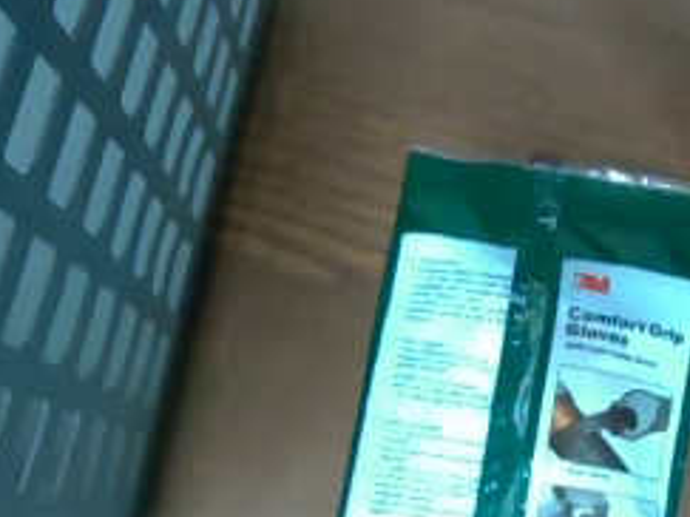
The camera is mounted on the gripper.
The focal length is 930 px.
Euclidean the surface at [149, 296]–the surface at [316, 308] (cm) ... 9.1
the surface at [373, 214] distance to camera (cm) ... 41.0
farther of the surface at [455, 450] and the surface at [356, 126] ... surface at [356, 126]
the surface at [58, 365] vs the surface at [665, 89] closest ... surface at [58, 365]
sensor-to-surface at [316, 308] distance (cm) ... 40.2
